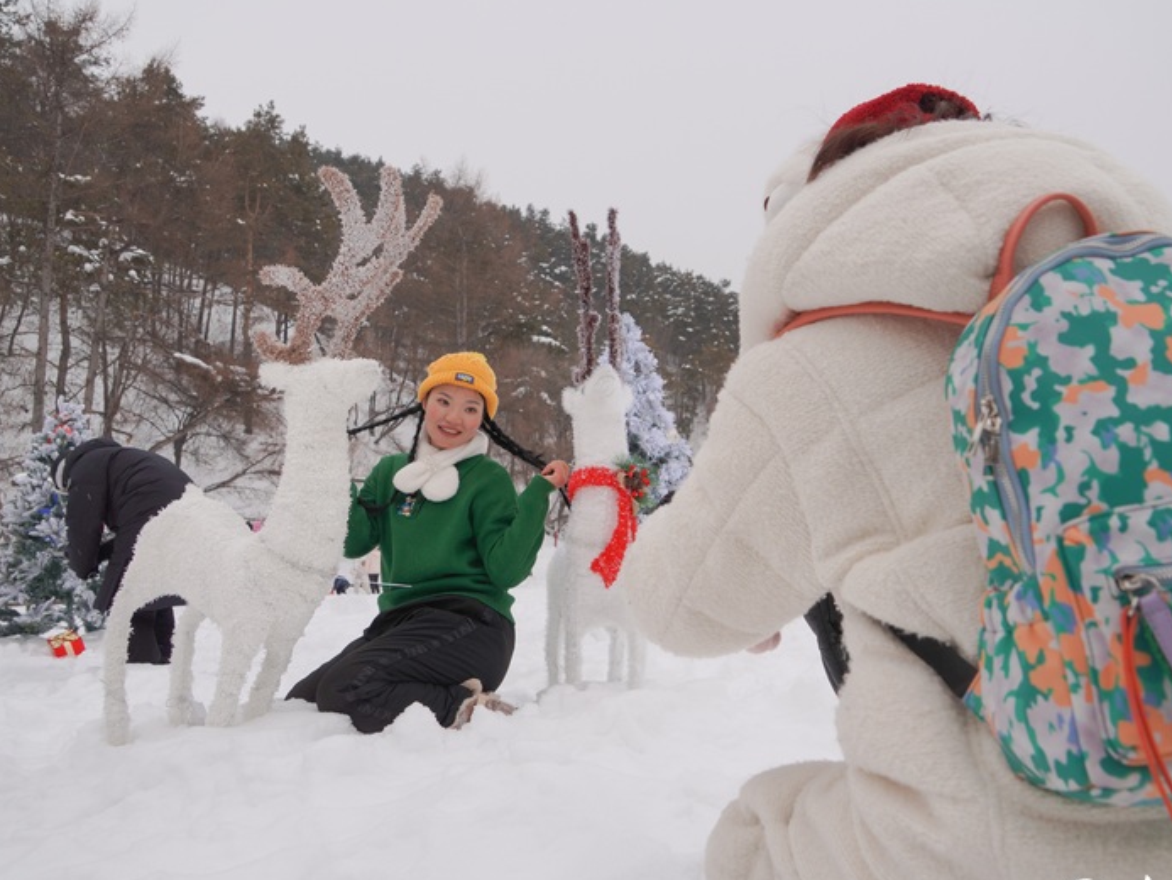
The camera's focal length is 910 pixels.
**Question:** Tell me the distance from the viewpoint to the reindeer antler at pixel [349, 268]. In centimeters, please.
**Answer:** It's 197.1 centimeters away.

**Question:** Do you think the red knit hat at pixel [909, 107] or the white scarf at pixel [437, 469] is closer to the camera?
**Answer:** It's the red knit hat.

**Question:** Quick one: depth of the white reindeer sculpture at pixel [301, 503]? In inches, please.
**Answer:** Depth: 69.9 inches.

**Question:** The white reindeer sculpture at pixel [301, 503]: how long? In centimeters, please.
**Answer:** 124.5 centimeters.

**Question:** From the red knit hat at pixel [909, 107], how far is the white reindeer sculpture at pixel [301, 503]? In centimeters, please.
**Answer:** Somewhere around 133.6 centimeters.

